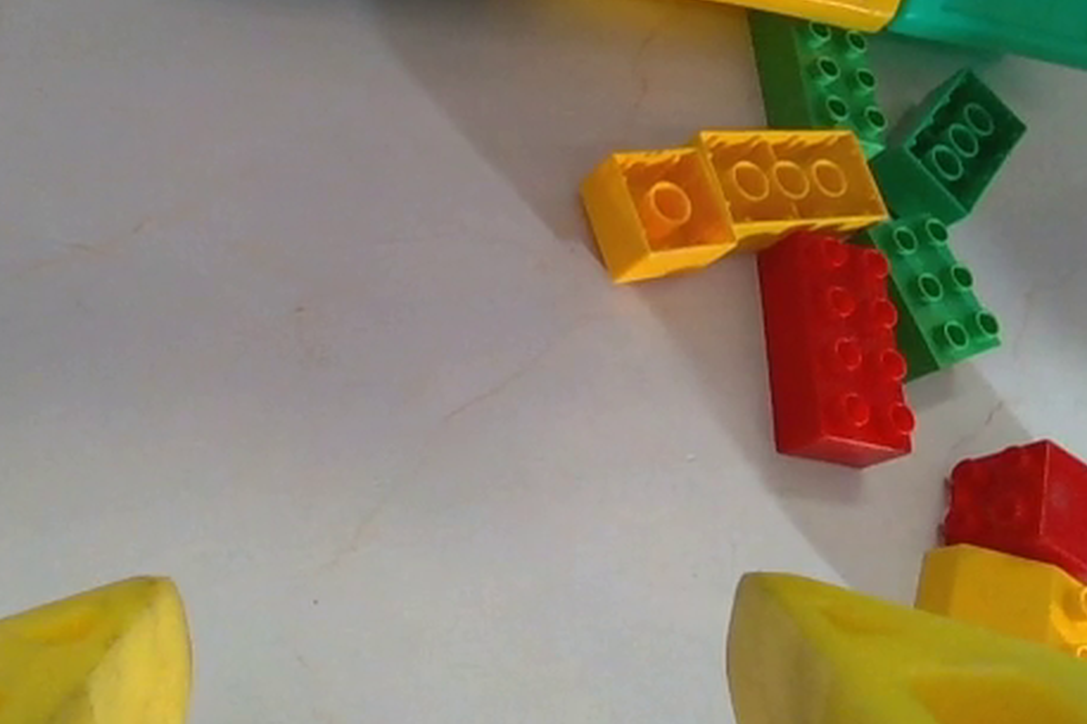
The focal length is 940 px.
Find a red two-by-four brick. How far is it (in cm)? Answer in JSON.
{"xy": [829, 314], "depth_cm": 26.2}
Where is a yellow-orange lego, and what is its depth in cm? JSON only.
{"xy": [1014, 597], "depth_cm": 24.4}
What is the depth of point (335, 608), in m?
0.202
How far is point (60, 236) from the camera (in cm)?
21.2
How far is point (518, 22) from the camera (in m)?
0.293
